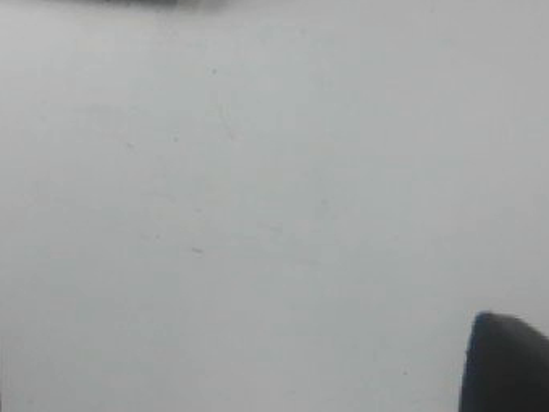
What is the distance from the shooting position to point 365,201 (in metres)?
0.441

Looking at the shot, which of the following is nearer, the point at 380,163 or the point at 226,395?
the point at 226,395

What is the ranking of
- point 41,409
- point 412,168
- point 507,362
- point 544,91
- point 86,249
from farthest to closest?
point 544,91
point 412,168
point 86,249
point 41,409
point 507,362

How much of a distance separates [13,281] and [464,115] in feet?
0.891

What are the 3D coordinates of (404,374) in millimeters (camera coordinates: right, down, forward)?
(60, 78, 384)

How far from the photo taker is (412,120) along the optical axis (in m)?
0.477

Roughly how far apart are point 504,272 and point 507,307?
20mm

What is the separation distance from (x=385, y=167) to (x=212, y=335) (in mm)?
141

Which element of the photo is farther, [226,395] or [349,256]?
[349,256]

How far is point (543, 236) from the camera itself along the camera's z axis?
433 millimetres

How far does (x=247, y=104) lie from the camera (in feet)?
1.575

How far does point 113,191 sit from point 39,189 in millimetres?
41

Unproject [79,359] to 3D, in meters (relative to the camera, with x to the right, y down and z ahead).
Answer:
(-0.092, 0.072, 0.381)

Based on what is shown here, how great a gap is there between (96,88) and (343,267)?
0.190 meters

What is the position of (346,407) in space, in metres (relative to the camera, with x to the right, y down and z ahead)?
(0.032, 0.091, 0.373)

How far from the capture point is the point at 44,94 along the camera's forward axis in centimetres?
48.0

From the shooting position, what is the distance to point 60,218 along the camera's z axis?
0.427 metres

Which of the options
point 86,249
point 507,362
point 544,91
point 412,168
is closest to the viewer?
point 507,362

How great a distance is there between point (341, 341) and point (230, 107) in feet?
0.532

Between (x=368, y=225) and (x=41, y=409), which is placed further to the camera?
(x=368, y=225)

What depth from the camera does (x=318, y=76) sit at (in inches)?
19.56

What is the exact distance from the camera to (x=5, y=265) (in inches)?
16.10

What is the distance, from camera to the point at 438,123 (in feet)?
1.567
